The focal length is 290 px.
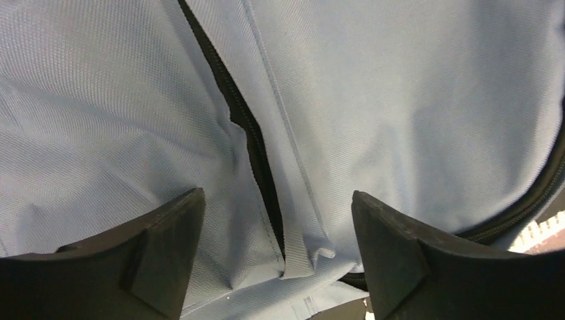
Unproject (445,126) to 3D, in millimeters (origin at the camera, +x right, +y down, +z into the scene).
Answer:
(99, -21, 174)

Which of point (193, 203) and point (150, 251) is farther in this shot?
point (193, 203)

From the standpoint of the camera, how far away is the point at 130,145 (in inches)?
5.43

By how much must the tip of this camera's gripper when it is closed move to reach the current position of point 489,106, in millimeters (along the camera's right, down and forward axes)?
(124, -50, 17)

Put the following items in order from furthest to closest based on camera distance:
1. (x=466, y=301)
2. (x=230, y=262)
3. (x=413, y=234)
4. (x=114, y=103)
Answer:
(x=230, y=262), (x=114, y=103), (x=413, y=234), (x=466, y=301)

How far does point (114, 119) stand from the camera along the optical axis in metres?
0.133

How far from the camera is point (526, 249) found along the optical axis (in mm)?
304

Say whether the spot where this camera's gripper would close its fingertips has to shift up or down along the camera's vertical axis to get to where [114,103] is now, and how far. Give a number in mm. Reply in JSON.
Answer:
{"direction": "up", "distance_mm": 45}

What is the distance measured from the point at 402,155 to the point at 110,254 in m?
0.161

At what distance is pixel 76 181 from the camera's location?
14.2cm

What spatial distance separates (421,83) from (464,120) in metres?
0.035

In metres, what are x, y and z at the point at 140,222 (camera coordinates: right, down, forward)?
(-0.049, 0.021, 0.098)

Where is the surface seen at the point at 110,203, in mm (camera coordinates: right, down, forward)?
(-87, 21, 146)

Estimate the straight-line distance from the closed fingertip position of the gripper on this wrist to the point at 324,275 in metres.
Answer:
0.062

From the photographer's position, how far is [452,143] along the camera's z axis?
0.175 m

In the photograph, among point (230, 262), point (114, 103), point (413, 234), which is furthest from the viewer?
point (230, 262)

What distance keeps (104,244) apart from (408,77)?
0.168 metres

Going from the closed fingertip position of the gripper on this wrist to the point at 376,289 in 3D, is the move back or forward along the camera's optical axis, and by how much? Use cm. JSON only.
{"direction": "back", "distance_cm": 3.5}

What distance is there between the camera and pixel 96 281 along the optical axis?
64 mm

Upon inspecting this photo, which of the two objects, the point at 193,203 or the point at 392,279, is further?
the point at 193,203

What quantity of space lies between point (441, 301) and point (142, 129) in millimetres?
134

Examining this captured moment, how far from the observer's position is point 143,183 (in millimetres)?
144

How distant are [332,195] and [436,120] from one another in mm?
78

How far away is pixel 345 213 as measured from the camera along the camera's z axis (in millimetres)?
179

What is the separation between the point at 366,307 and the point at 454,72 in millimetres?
226

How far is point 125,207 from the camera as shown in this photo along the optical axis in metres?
0.147
